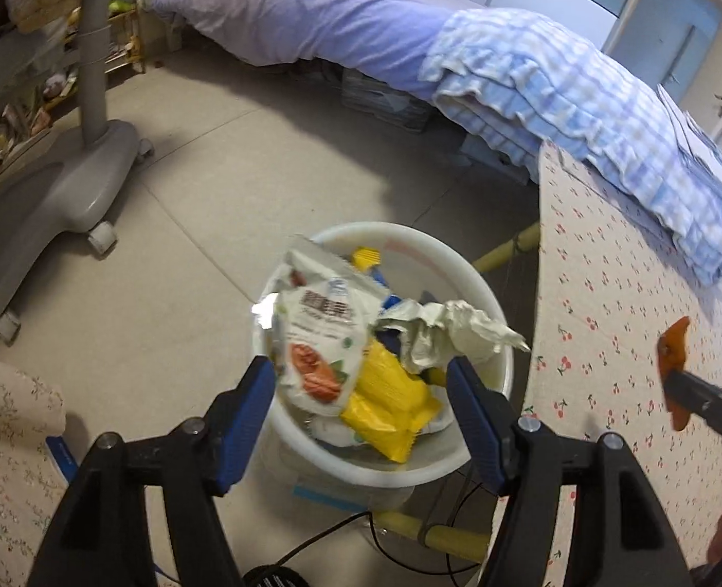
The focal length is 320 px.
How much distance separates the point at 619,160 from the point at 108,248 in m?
0.927

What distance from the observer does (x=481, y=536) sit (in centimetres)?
22.4

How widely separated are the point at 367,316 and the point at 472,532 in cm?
25.6

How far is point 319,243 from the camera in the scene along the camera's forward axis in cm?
21.9

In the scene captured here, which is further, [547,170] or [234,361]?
[234,361]

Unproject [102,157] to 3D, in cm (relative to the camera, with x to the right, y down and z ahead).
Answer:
(-56.7, -29.1, 46.8)

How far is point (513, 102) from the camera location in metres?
0.386

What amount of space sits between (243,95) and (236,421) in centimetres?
105.6

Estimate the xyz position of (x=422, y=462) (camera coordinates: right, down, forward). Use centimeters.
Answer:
(3.9, 10.8, 17.9)

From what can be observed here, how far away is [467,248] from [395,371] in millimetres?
540

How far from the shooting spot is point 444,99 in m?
0.474

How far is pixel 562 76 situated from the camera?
327 millimetres

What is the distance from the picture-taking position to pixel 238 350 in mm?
476

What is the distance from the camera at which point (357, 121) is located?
83.0 centimetres

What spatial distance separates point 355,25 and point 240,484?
880 mm

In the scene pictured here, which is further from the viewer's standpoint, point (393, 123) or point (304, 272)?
point (393, 123)

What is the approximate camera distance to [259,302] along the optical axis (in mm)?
186

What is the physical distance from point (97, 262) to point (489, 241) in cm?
87.7

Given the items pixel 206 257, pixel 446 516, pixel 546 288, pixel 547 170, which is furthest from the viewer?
pixel 206 257

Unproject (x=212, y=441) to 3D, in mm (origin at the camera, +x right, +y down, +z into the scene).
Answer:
(-38, 38, 68)

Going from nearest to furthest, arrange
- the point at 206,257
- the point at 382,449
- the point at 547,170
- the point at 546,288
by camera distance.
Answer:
1. the point at 382,449
2. the point at 546,288
3. the point at 547,170
4. the point at 206,257

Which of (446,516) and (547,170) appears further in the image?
(446,516)

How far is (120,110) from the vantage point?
71.9cm
